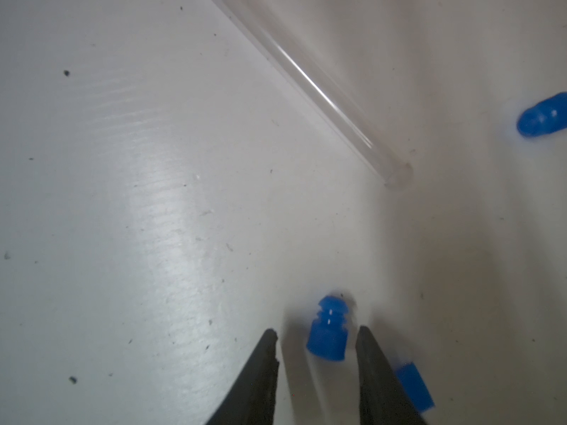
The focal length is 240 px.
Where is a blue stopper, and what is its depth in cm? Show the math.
Position in the image: (328, 335)
Opposite edges: (311, 323), (347, 332)
Size in the image = sqrt((347 - 311)^2 + (332 - 323)^2) = 37 px
Real size: about 1.5 cm
Distance from the camera = focal length * real size / size in the image = 240 * 1.5 / 37 = 9.7 cm
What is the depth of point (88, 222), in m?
0.103
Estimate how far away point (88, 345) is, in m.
0.100
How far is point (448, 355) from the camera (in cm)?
11.6
